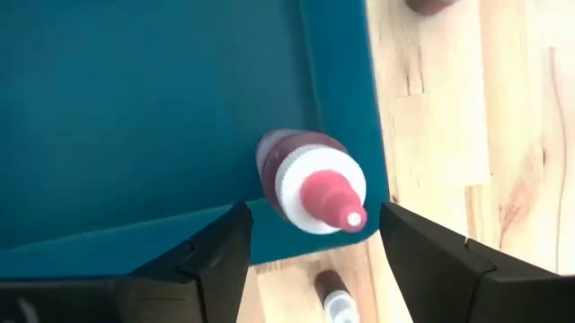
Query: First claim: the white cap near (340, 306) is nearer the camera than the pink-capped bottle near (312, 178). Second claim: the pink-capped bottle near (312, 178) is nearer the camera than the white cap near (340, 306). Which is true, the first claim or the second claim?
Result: the second claim
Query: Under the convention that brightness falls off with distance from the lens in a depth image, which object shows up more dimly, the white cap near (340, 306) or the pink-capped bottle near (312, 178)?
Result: the white cap
